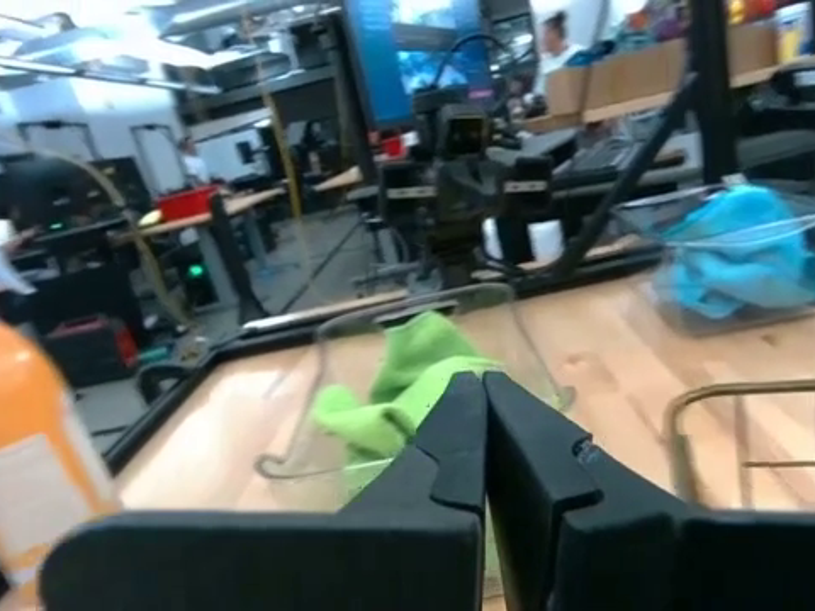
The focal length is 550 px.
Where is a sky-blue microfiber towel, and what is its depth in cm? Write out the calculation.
Location: (744, 263)
Opposite edges: (725, 191), (744, 307)
Apparent size = √((744 - 725)² + (307 - 191)²) = 118 px
True size ≈ 11.6 cm
Depth = focal length · true size / apparent size = 550 · 11.6 / 118 = 54.1 cm
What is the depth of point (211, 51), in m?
5.121
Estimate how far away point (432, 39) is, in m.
1.401
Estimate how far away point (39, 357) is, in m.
0.392
